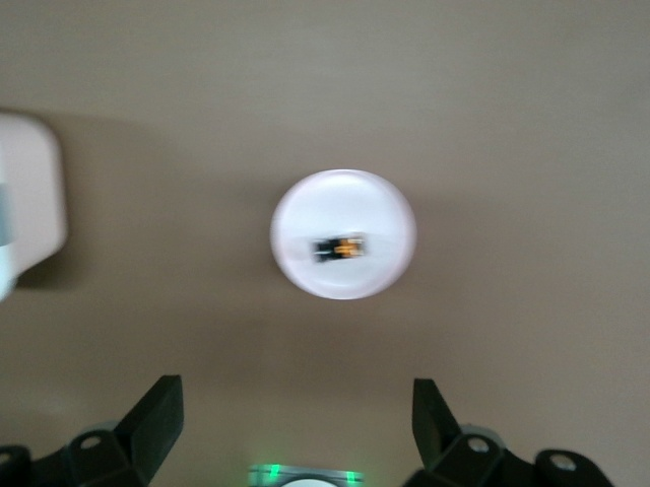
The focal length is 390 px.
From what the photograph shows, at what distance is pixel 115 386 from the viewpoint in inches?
25.06

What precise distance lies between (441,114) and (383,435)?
1.687 feet

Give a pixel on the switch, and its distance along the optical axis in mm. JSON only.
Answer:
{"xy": [340, 248], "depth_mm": 527}

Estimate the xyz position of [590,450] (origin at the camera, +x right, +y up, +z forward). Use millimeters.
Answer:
(443, -347, 656)

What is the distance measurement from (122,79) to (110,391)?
483 millimetres

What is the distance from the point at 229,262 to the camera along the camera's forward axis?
0.572 meters

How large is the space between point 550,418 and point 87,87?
84.8 cm

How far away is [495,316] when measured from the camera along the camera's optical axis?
58.9cm

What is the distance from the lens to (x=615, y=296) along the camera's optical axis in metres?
0.576

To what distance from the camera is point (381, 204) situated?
54.1 cm

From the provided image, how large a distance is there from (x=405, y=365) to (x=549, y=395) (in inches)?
9.51

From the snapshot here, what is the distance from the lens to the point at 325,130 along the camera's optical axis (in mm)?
517

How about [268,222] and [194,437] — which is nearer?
[268,222]

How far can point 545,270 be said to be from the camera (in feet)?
1.860

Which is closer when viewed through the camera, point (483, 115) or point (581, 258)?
point (483, 115)

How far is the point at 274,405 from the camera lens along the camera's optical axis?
25.27 inches

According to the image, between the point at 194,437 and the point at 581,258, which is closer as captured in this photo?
the point at 581,258

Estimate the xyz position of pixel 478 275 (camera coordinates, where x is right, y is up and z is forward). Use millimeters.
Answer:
(220, -44, 571)

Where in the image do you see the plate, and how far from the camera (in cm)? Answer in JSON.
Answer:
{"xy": [346, 198], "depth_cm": 54.1}
